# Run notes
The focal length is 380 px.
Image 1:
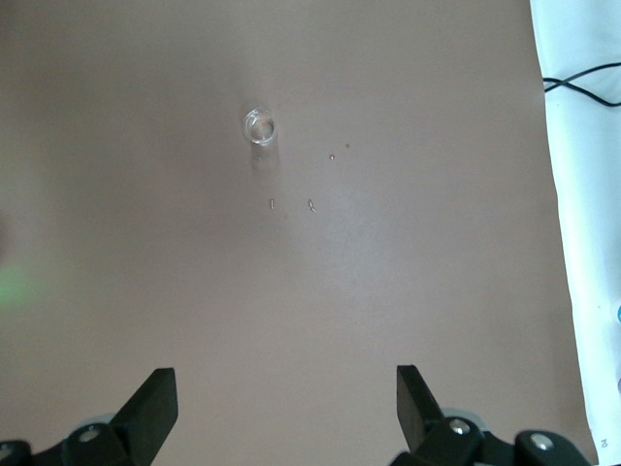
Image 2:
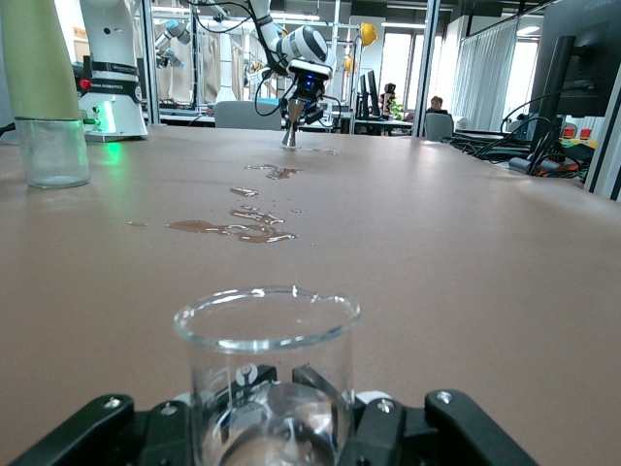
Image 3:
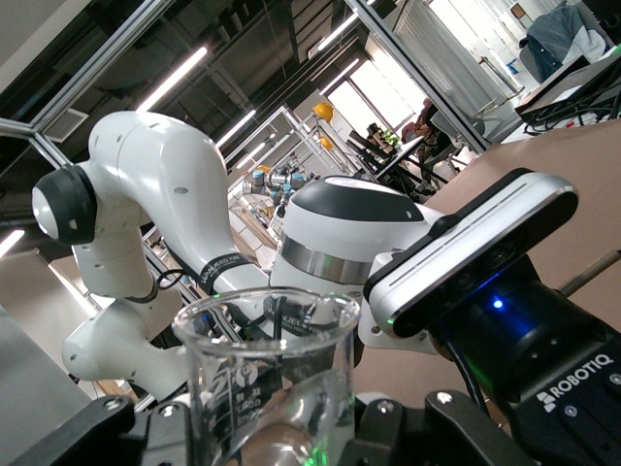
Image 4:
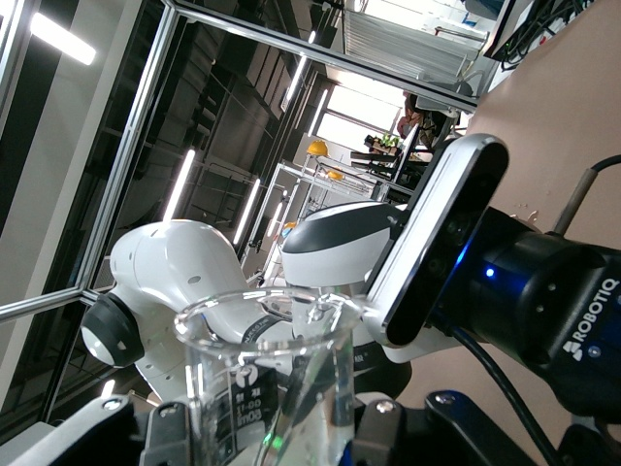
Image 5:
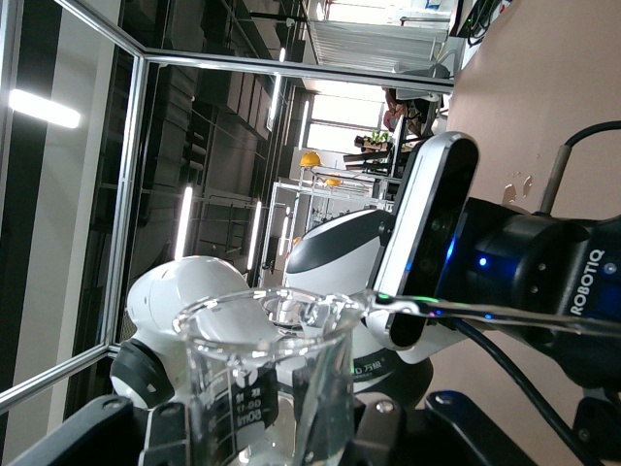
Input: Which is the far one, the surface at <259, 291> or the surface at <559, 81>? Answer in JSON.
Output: {"value": "surface at <559, 81>"}
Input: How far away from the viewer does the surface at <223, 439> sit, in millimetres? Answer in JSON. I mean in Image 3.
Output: {"value_mm": 92}
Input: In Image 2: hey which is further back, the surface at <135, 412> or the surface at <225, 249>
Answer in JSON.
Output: {"value": "surface at <225, 249>"}
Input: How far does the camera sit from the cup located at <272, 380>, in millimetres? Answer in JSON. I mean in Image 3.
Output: {"value_mm": 93}
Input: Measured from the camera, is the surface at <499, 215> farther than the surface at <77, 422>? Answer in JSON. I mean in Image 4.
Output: {"value": true}
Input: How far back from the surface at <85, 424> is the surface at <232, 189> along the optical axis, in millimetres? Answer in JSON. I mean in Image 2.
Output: {"value_mm": 440}
